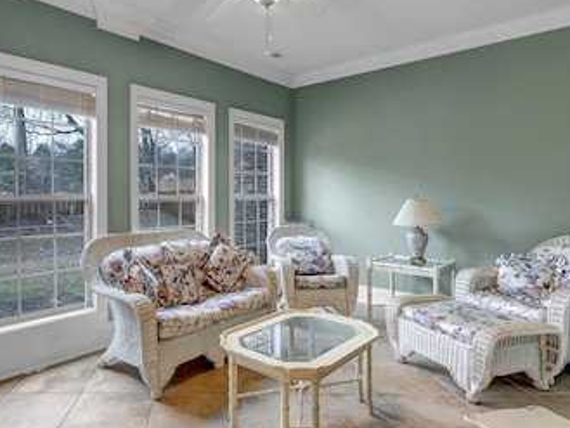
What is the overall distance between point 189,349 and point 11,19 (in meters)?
2.52

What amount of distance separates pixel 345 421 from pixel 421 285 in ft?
7.83

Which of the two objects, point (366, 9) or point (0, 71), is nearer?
point (0, 71)

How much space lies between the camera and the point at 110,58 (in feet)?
10.3

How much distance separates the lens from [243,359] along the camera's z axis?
2.13 m

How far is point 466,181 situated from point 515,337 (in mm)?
1800

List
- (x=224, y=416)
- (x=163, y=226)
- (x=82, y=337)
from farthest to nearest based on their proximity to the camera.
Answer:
(x=163, y=226), (x=82, y=337), (x=224, y=416)

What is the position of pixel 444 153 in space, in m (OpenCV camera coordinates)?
(1.45, -0.60, 4.43)

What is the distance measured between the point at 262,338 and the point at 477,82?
323 cm

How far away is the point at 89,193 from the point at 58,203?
0.87 feet

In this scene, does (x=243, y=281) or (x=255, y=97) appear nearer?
(x=243, y=281)

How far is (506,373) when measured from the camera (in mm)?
2922

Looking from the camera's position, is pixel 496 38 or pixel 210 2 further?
pixel 496 38

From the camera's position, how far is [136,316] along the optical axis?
2447 millimetres

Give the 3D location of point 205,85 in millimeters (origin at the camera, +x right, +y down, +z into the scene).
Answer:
(-835, -1290, 4094)

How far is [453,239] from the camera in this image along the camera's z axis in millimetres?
4406

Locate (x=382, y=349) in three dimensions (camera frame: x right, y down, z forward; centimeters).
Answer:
(71, 106, 364)

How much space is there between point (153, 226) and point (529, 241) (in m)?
3.24

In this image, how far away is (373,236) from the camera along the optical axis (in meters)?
4.83

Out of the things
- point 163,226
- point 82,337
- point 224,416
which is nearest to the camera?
point 224,416

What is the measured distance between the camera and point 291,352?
2.23 meters

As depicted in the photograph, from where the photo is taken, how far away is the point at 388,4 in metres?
3.36

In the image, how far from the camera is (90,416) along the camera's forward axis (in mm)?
2232
